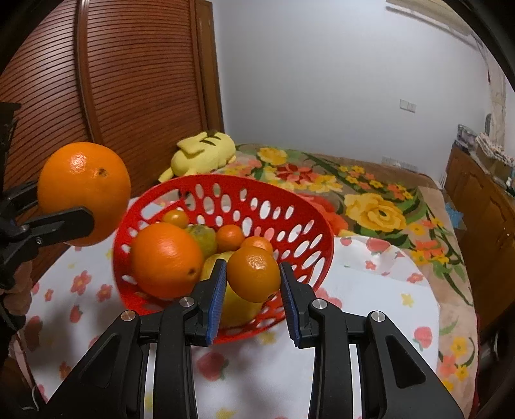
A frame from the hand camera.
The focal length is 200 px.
[INFO] grip width for the yellow fruit at column 253, row 269 (metres): 0.030
[INFO] the yellow fruit at column 253, row 269 distance to camera (metres): 0.105
[INFO] proximity winner the basket at column 265, row 210 vs the white strawberry-print cloth at column 260, row 377: white strawberry-print cloth
